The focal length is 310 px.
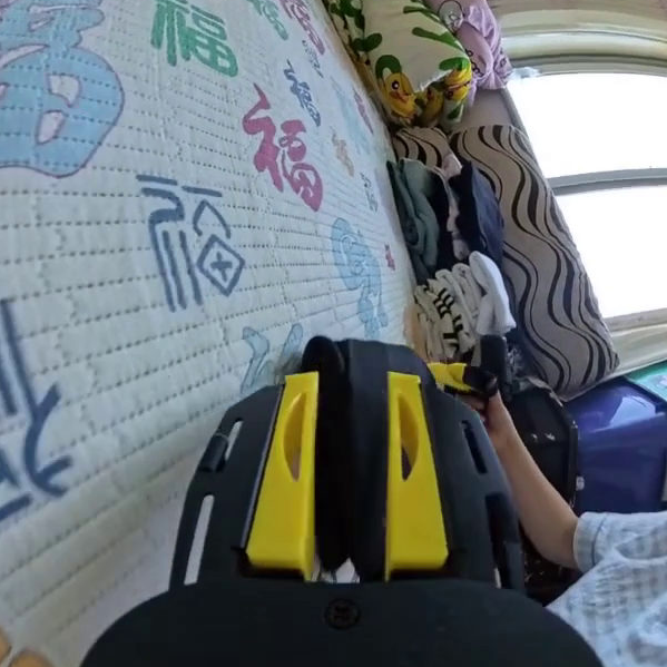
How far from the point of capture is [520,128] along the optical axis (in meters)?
0.974

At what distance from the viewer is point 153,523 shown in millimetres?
92

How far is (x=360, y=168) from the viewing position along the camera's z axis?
1.455 ft

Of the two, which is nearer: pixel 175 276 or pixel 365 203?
pixel 175 276

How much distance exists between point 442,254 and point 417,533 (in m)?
0.726

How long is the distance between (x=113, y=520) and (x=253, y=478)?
61mm

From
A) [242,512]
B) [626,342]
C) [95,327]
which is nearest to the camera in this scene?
[242,512]

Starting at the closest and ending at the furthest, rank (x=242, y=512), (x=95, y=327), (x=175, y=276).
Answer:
1. (x=242, y=512)
2. (x=95, y=327)
3. (x=175, y=276)

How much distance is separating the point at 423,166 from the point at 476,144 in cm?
38.1

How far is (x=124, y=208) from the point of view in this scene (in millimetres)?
110

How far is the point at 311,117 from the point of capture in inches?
12.05

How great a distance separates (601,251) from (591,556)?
4.501ft

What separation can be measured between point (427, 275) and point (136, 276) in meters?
0.677

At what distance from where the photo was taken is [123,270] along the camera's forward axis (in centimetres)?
10.7

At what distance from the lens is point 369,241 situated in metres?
0.401

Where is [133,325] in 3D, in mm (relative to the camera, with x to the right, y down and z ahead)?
(-77, -5, 107)

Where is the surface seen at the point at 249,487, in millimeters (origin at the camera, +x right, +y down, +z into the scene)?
(-22, 38, 72)

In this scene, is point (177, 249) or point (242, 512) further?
point (177, 249)

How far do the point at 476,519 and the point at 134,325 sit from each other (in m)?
0.129

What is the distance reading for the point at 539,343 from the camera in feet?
2.818

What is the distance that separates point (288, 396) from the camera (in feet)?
0.346

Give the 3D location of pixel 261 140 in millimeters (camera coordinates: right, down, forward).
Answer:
(-55, -145, 211)
